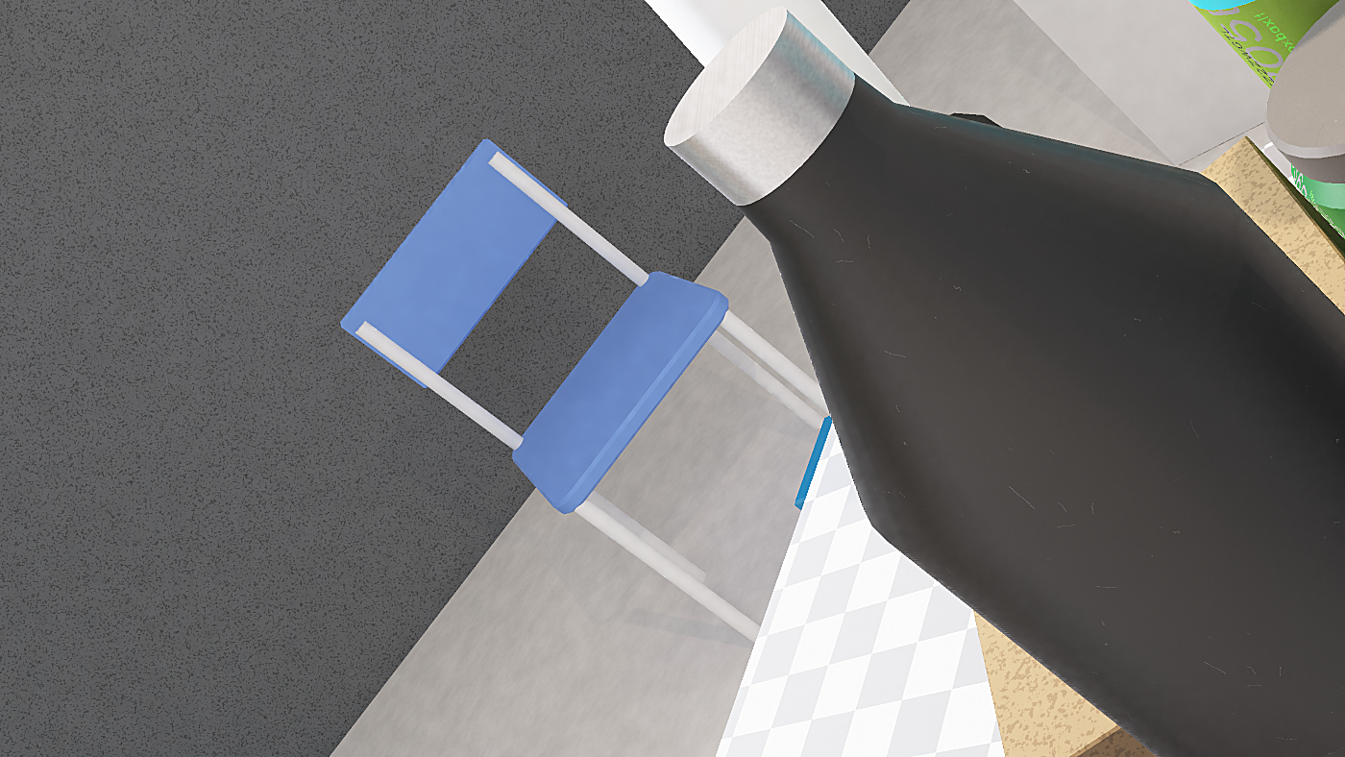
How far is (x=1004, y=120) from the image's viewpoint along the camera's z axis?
3055mm

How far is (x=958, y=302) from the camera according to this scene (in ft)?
0.772

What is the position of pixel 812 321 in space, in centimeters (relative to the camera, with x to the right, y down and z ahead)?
(2.4, -1.0, 25.3)

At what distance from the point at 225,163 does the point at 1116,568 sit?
11.726ft

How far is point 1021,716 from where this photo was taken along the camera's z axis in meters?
0.430

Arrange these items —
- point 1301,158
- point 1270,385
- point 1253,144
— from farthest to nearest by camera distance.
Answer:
point 1253,144 → point 1301,158 → point 1270,385

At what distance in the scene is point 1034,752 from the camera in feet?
1.367

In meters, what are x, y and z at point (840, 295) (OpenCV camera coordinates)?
(0.028, -0.014, 0.244)

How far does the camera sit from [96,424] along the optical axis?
358.5cm

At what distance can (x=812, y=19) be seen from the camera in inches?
24.09

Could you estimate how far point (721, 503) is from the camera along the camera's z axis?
9.764ft

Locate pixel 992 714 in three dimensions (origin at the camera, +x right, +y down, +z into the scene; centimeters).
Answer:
(12.9, 13.5, 58.5)

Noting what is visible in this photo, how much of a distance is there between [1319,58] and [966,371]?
0.815 ft

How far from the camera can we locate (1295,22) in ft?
1.473

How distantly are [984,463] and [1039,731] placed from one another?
20.9 centimetres

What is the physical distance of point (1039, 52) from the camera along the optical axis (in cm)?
313.0

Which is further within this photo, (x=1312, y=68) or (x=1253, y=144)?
(x=1253, y=144)

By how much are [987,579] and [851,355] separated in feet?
0.151

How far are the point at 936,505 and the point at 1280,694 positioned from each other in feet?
0.229

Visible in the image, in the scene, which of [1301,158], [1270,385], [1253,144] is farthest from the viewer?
[1253,144]

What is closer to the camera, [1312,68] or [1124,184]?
[1124,184]

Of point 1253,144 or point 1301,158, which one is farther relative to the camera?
point 1253,144

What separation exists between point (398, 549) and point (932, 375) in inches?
146.84
